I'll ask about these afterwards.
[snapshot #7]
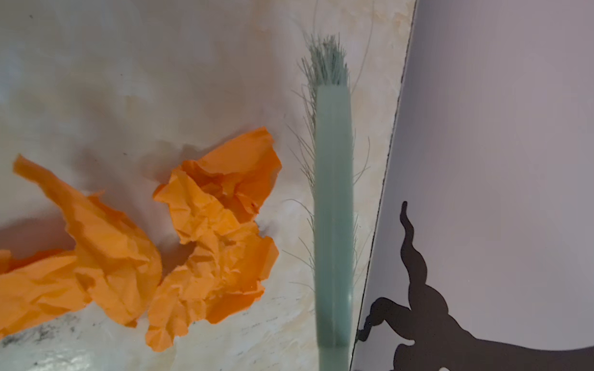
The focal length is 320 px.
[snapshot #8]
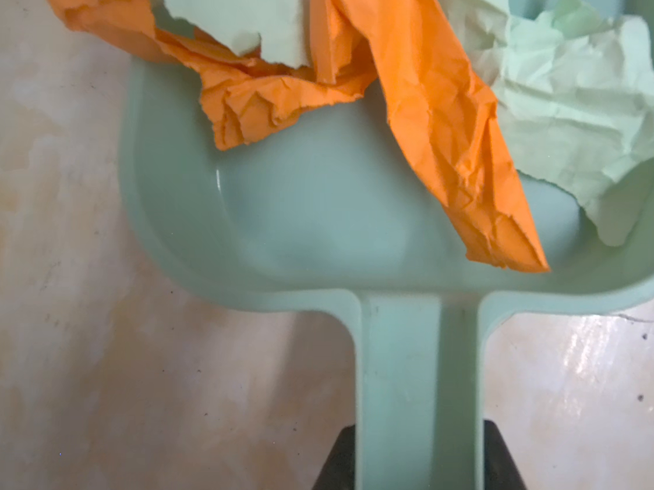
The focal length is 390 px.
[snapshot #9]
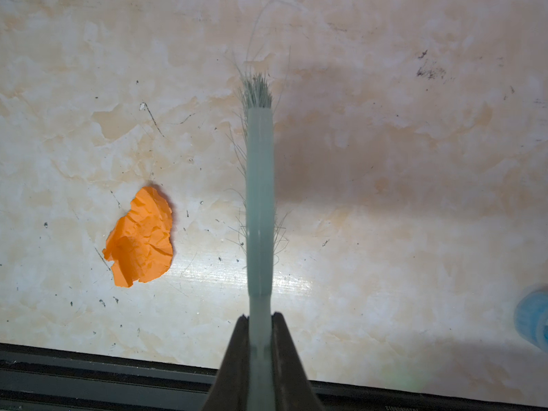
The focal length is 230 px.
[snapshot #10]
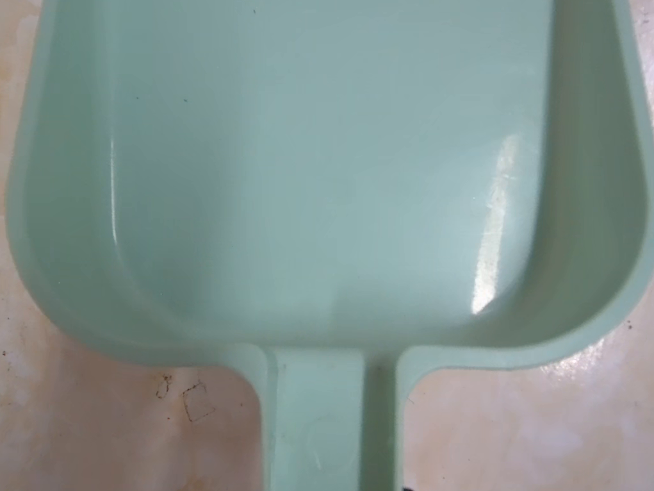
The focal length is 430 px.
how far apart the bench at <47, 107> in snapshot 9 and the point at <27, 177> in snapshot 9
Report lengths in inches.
2.6
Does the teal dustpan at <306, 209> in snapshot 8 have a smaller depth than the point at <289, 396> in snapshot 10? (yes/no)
No
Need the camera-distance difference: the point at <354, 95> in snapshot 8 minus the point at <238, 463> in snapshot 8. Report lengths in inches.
-1.6
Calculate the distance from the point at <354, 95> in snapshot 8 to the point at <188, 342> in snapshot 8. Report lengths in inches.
3.6
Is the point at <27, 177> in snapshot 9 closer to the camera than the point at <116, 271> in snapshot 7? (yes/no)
No
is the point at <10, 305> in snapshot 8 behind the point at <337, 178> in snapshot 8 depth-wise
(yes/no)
Yes
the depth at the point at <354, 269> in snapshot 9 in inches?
9.2
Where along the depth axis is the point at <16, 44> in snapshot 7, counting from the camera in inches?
5.5
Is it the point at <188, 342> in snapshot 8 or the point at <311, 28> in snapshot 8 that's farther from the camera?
point at <188, 342> in snapshot 8
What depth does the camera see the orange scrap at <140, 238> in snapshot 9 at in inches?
8.4
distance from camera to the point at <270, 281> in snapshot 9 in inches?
3.2
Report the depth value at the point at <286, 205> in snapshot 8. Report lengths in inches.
4.9
